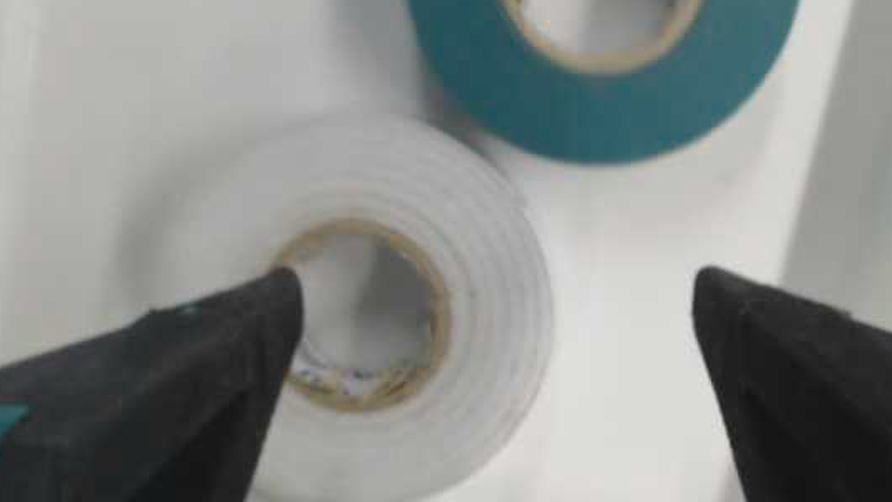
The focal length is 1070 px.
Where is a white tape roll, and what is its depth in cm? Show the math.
Location: (387, 435)
Opposite edges: (288, 132), (456, 482)
Apparent span = sqrt((456 - 288)^2 + (482 - 132)^2) = 388 px
Actual span ≈ 7.9 cm
Distance from the camera = focal length * actual span / apparent span = 1070 * 7.9 / 388 = 21.8 cm
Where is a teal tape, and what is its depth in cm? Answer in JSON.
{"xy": [561, 114], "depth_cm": 18.7}
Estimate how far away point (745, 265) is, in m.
0.210
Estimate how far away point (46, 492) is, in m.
0.091
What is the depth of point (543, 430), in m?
0.218
